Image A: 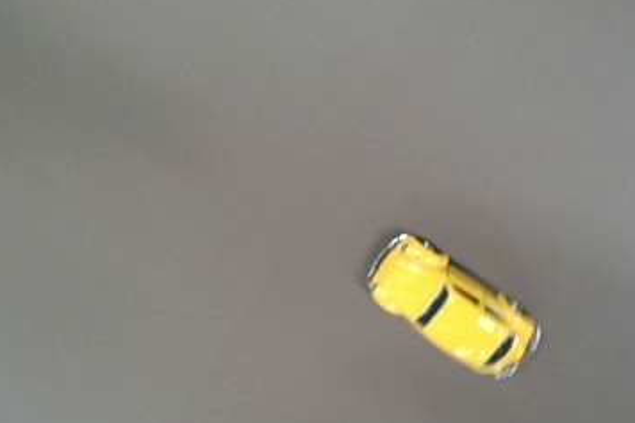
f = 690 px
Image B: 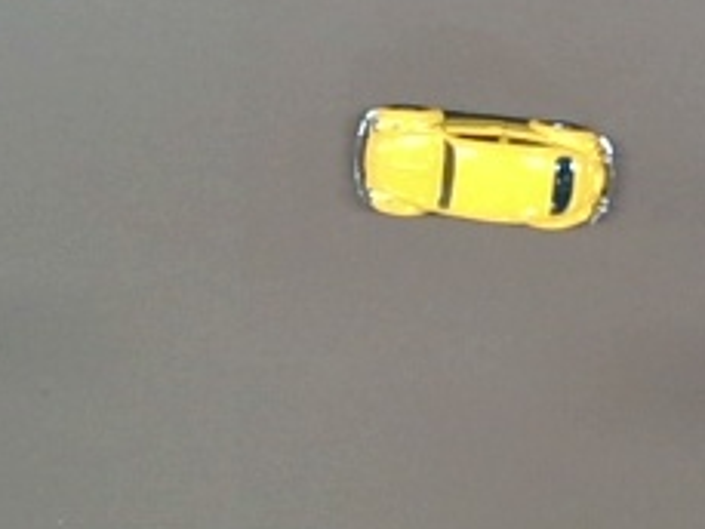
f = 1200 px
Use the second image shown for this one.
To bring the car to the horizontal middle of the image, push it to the left.
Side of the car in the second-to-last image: right.
